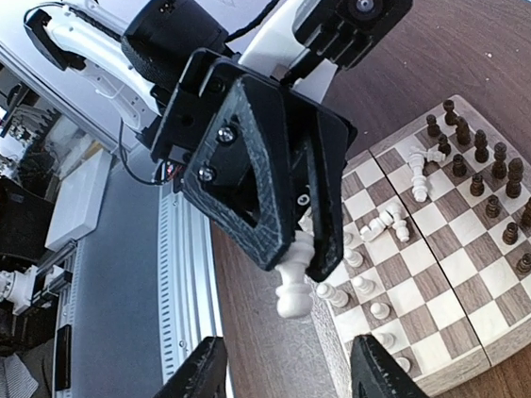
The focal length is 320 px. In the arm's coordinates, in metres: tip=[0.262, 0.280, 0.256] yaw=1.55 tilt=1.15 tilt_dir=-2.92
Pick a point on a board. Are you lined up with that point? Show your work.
Board: at (466, 311)
Going straight down, the gripper lands at: (410, 372)
Offset right in the picture ≈ 0.064 m
Offset up in the picture ≈ 0.042 m
Picture right, in the arm's axes = (cos(yaw), sin(yaw)) = (cos(1.55), sin(1.55)) = (0.021, 1.000)
Picture up, in the arm's axes = (-sin(yaw), cos(yaw)) = (-1.000, 0.021)
Move = offset right × picture right + offset up × picture up = 0.064 × (0.021, 1.000) + 0.042 × (-1.000, 0.021) = (-0.041, 0.065) m
Target = tip + move = (0.262, 0.280) + (-0.041, 0.065) = (0.221, 0.345) m
Distance to move = √((-0.041)² + 0.065²) = 0.077 m
Lined up (within 0.02 m)? 0.077 ≥ 0.02, so no
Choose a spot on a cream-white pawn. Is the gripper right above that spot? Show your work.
Cream-white pawn: at (294, 304)
Going straight down, the gripper lands at: (410, 372)
Offset right in the picture ≈ 0.006 m (measured parallel to the ground, though from here the point appears left of the landing spot)
Offset up in the picture ≈ 0.014 m
Picture right, in the arm's axes = (cos(yaw), sin(yaw)) = (cos(1.55), sin(1.55)) = (0.021, 1.000)
Picture up, in the arm's axes = (-sin(yaw), cos(yaw)) = (-1.000, 0.021)
Move = offset right × picture right + offset up × picture up = 0.006 × (0.021, 1.000) + 0.014 × (-1.000, 0.021) = (-0.014, 0.006) m
Target = tip + move = (0.262, 0.280) + (-0.014, 0.006) = (0.248, 0.286) m
Distance to move = √((-0.014)² + 0.006²) = 0.015 m
Lined up (within 0.02 m)? 0.015 < 0.02, so yes
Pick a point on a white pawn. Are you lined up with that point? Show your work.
White pawn: at (328, 292)
Going straight down, the gripper lands at: (410, 372)
Offset right in the picture ≈ -0.068 m
Offset up in the picture ≈ 0.094 m
Picture right, in the arm's axes = (cos(yaw), sin(yaw)) = (cos(1.55), sin(1.55)) = (0.021, 1.000)
Picture up, in the arm's axes = (-sin(yaw), cos(yaw)) = (-1.000, 0.021)
Move = offset right × picture right + offset up × picture up = -0.068 × (0.021, 1.000) + 0.094 × (-1.000, 0.021) = (-0.095, -0.066) m
Target = tip + move = (0.262, 0.280) + (-0.095, -0.066) = (0.167, 0.214) m
Distance to move = √((-0.095)² + (-0.066)²) = 0.116 m
Lined up (within 0.02 m)? 0.116 ≥ 0.02, so no
